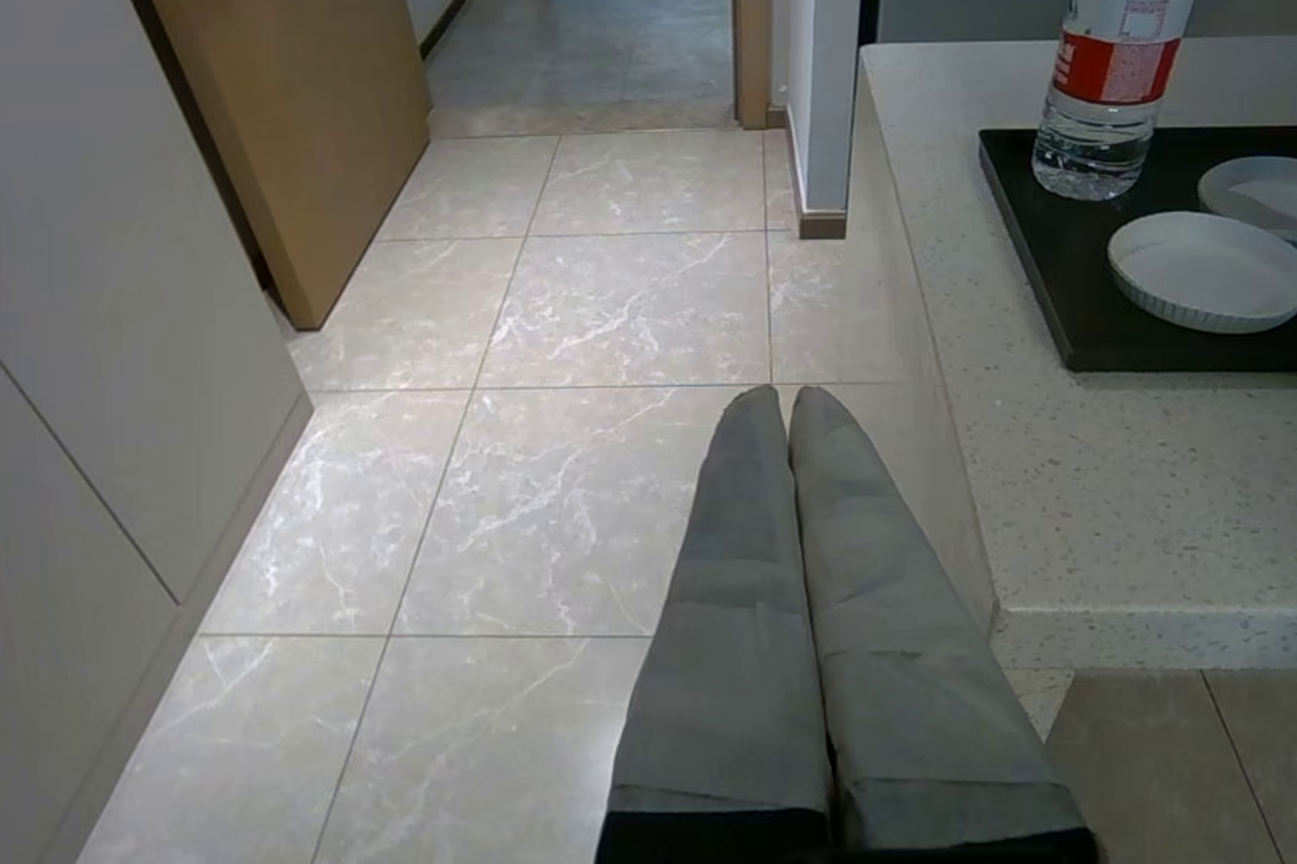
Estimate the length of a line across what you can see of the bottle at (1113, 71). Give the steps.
True size ≈ 6.2 cm
Edges: (1056, 57), (1164, 84)
Apparent size = √((1164 − 1056)² + (84 − 57)²) = 111 px
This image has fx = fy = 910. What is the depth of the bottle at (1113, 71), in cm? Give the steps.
Distance from the camera = focal length × true size ÷ apparent size = 910 × 6.2 ÷ 111 = 50.8 cm
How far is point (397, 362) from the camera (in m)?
1.971
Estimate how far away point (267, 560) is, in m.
1.523
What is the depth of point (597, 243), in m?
2.353
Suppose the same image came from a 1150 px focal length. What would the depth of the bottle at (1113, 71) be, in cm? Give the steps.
Distance from the camera = focal length × true size ÷ apparent size = 1150 × 6.2 ÷ 111 = 64.2 cm
